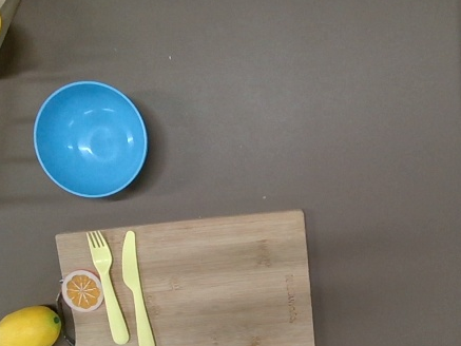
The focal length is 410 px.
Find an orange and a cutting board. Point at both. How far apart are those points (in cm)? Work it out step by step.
Orange: pixel (80, 288), depth ≈ 54.6 cm
Cutting board: pixel (226, 279), depth ≈ 54.5 cm
Difference across the image ≈ 19.6 cm
Depth difference = 54.6 − 54.5 = 0.1 cm
Straight-line distance = √(difference across the image² + depth difference²) = √(19.6² + 0.1²) = 19.6 cm
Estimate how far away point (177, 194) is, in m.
0.542
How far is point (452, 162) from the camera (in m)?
0.529
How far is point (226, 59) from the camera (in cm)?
51.6
